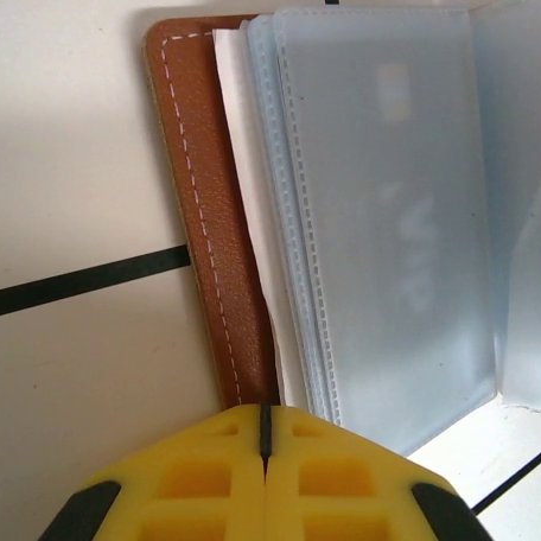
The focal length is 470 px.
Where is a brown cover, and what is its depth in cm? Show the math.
Position in the image: (180, 59)
Edge pixels: (196, 18), (225, 405)
Size in the image = √((225 - 196)² + (405 - 18)²) = 388 px
True size ≈ 6.8 cm
Depth = focal length × true size / size in the image = 470 × 6.8 / 388 = 8.2 cm
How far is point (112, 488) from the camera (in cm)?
6.2
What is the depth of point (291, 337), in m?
0.09
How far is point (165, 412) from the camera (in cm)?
8.7
